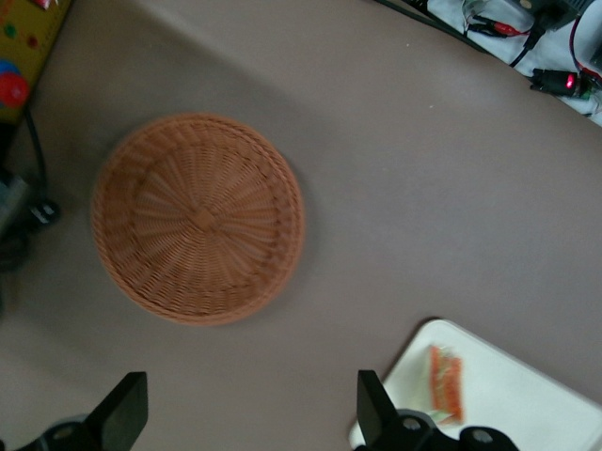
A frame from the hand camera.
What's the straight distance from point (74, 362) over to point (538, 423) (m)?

roughly 0.759 metres

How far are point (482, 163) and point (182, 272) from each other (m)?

roughly 0.475 metres

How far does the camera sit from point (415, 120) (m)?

roughly 0.530 metres

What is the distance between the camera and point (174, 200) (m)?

roughly 0.530 metres

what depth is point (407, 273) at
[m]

roughly 0.562 metres

